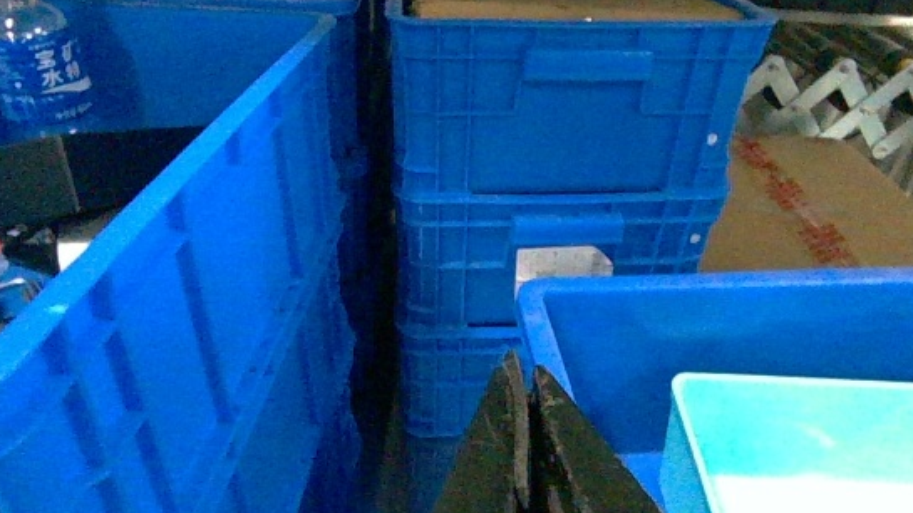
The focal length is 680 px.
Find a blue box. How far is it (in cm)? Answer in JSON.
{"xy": [508, 104], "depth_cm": 57.0}
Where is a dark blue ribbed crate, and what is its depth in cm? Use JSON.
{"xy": [66, 453], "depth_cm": 23.4}
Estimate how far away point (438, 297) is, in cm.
67.3
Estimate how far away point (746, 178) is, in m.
0.953
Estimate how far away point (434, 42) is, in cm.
53.7
